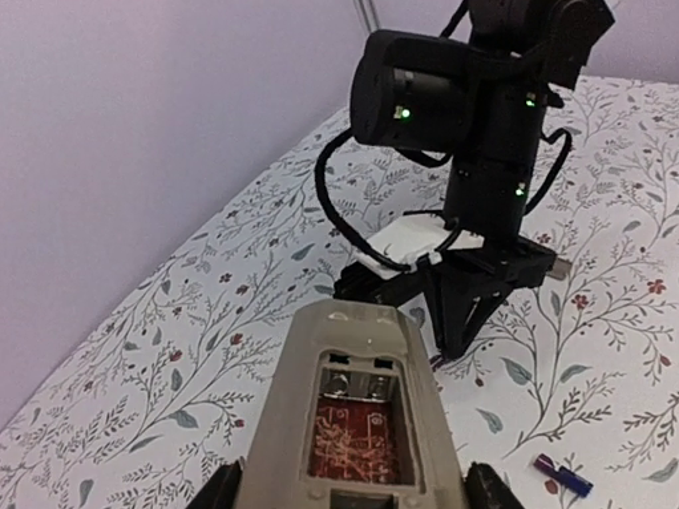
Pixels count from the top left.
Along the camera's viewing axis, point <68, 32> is 0.446 m out.
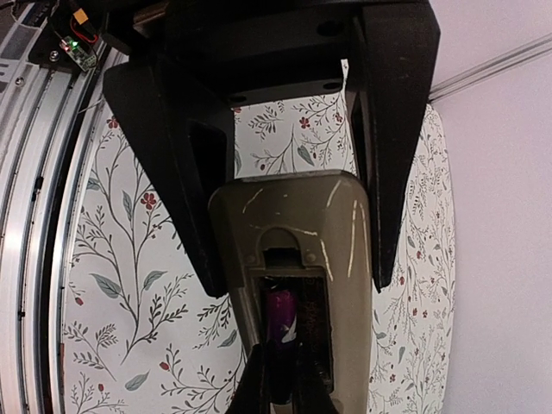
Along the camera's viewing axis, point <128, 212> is 0.261 m out.
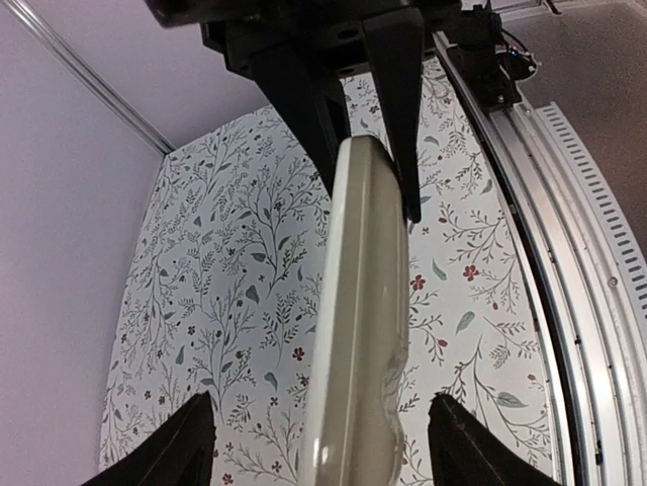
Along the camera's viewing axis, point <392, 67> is 0.106 m out.
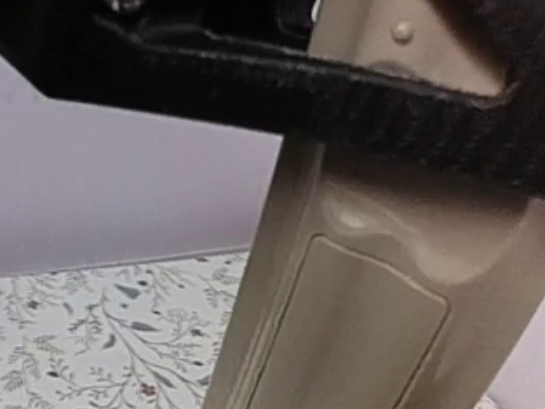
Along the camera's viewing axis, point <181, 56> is 0.072 m out.
